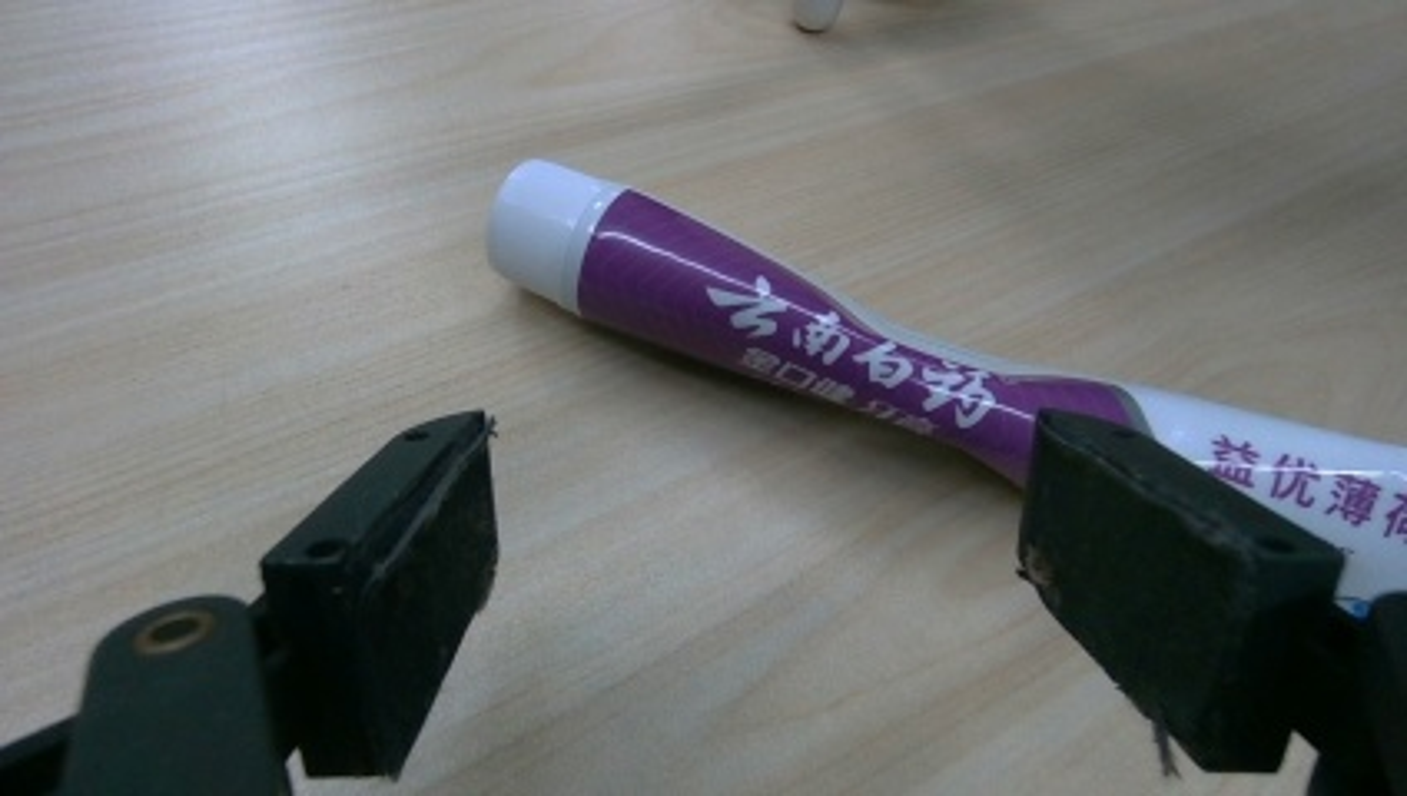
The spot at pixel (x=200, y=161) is 0.000m above the table.
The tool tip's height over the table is 0.029m.
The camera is 0.122m above the table.
